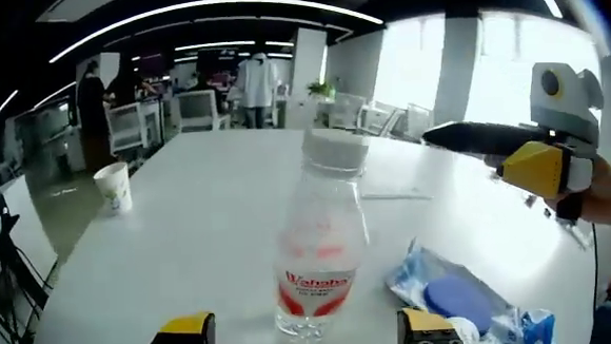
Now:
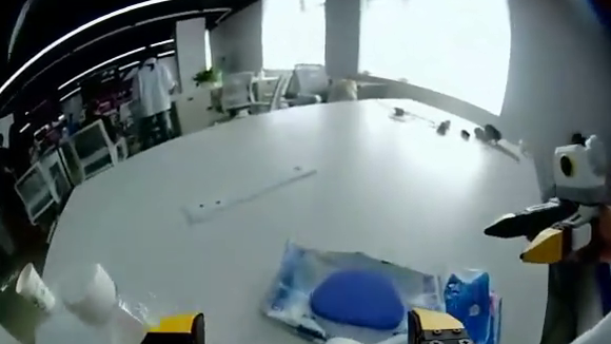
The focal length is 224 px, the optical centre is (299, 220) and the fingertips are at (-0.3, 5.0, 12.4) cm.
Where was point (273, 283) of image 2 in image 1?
[399, 265]
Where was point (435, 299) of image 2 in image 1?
[514, 323]
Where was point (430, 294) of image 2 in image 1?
[509, 318]
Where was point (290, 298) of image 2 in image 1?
[409, 282]
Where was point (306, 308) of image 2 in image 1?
[420, 295]
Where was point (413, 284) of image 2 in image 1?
[499, 306]
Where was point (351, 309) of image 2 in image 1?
[454, 308]
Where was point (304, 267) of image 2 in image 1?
[423, 262]
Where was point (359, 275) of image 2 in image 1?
[462, 285]
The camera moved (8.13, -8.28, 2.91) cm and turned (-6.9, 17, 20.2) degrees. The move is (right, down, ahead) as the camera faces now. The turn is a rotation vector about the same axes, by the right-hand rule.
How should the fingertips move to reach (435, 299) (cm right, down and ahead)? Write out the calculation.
In image 1: (514, 323)
Lens distortion: too large to triangulate
Depth ≈ 22.6 cm
Right of the camera ≈ 16.7 cm
Down from the camera ≈ 9.7 cm
From the fingertips = (right, down, depth) - fingertips = (16.7, 9.7, 22.6) - (-0.3, 5.0, 12.4) = (17.0, 4.7, 10.2) cm
Between the fingers? no
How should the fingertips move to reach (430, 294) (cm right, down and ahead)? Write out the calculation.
In image 1: (509, 318)
Lens distortion: too large to triangulate
Depth ≈ 23.6 cm
Right of the camera ≈ 16.5 cm
Down from the camera ≈ 9.4 cm
From the fingertips = (right, down, depth) - fingertips = (16.5, 9.4, 23.6) - (-0.3, 5.0, 12.4) = (16.8, 4.4, 11.2) cm
Between the fingers? no
